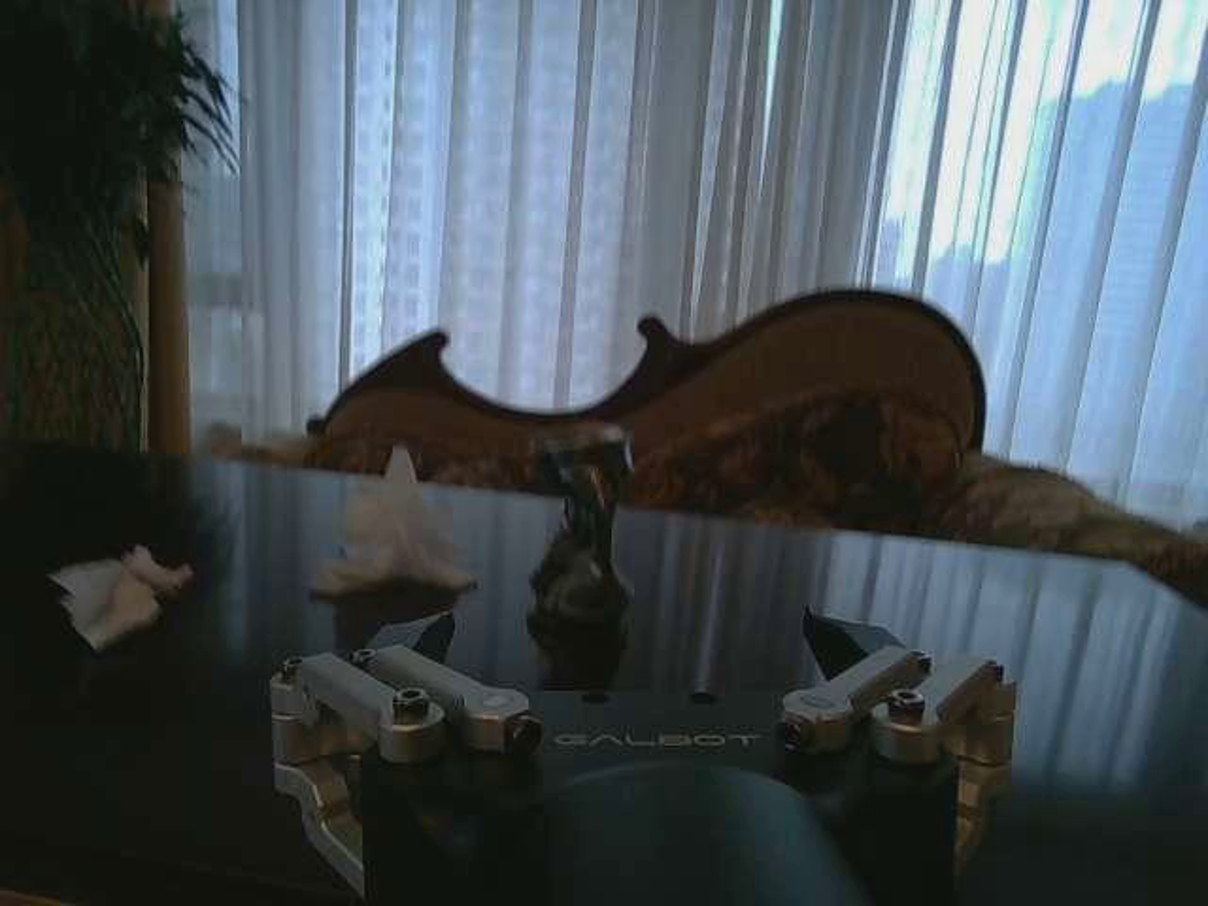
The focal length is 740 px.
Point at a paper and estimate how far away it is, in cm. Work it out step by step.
Position in the image: (391, 538)
Edges: (316, 578), (433, 517)
Span in the image = √((433 - 316)² + (578 - 517)²) = 132 px
True span ≈ 7.2 cm
Depth = focal length · true span / span in the image = 740 · 7.2 / 132 = 40.4 cm
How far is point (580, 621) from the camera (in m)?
0.38
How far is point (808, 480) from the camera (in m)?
1.52
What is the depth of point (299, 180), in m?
2.46
